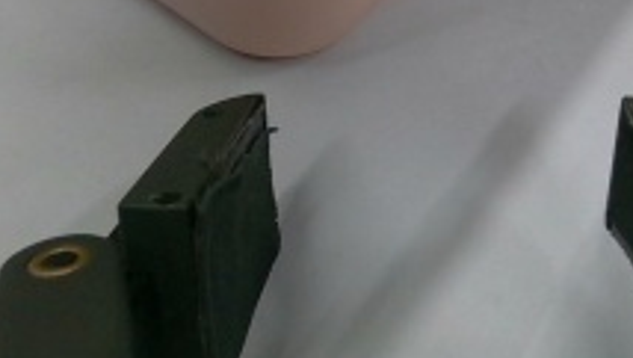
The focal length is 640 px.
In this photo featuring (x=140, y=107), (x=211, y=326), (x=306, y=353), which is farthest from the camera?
(x=140, y=107)

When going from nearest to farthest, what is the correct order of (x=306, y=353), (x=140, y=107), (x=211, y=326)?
(x=211, y=326) → (x=306, y=353) → (x=140, y=107)

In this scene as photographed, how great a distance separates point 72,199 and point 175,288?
54 millimetres

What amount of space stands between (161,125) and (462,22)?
0.067 metres

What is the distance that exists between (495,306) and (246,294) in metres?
0.046

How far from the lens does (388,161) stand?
123 millimetres

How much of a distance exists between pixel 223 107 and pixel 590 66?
82 mm

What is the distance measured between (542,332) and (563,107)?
4.8 centimetres

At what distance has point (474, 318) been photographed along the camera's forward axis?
110mm

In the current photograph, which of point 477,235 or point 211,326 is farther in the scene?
point 477,235

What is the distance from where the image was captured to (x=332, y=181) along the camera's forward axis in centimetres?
12.2

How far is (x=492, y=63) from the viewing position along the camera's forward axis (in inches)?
5.25

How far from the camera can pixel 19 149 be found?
12.6cm

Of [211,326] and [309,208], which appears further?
[309,208]

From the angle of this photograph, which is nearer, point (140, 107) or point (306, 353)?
point (306, 353)

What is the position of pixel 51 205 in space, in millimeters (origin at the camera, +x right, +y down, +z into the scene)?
(-46, 5, 121)

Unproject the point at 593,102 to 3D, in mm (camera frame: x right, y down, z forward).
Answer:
(58, -16, 129)

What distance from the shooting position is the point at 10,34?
0.138 meters

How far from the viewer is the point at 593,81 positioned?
0.131 meters

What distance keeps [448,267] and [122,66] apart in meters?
0.076

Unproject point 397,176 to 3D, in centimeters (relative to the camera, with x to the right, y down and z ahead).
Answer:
(1.6, -0.1, 12.2)

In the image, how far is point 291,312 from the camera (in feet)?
0.365

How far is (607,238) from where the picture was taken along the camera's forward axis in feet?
0.379
